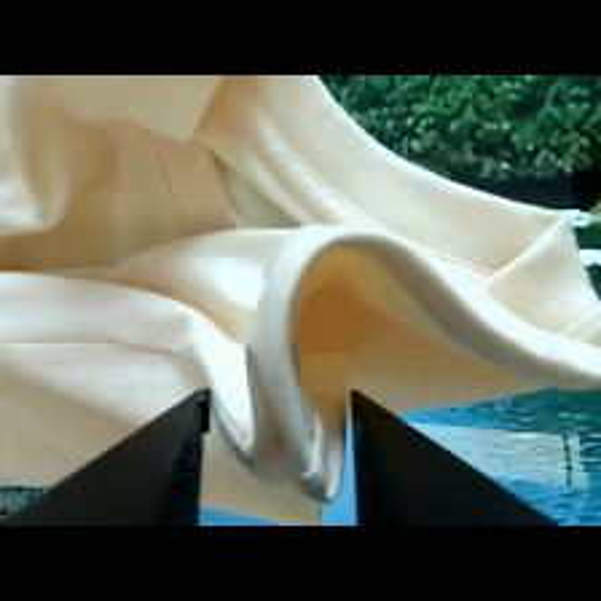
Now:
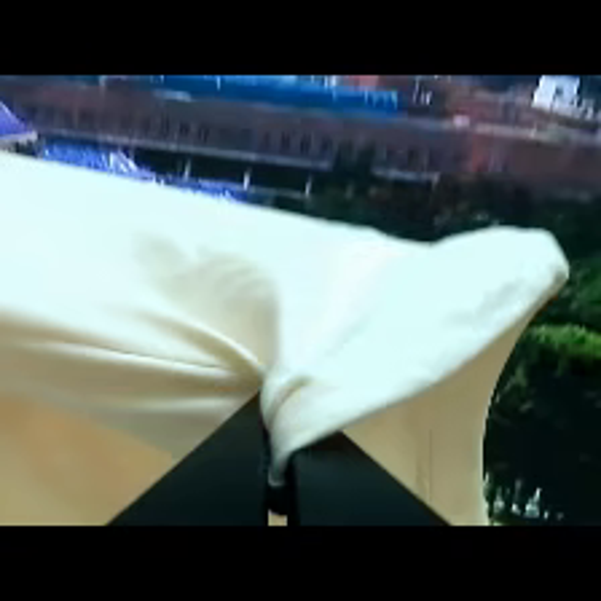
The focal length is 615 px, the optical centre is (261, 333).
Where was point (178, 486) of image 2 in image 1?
on the gripper
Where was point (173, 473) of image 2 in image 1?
on the gripper
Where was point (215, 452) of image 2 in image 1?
on the gripper
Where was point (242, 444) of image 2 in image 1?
on the gripper
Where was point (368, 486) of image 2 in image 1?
on the gripper
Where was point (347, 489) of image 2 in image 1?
on the gripper
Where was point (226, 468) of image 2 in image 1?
on the gripper
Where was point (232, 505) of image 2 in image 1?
on the gripper
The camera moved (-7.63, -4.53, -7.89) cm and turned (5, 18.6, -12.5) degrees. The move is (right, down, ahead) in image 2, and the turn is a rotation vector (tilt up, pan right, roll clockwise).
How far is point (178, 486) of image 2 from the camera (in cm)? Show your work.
In image 1: it moves with the camera, so can't triangulate
Depth: about 11.0 cm
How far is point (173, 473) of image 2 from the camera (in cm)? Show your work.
In image 1: it moves with the camera, so can't triangulate
Depth: about 11.6 cm
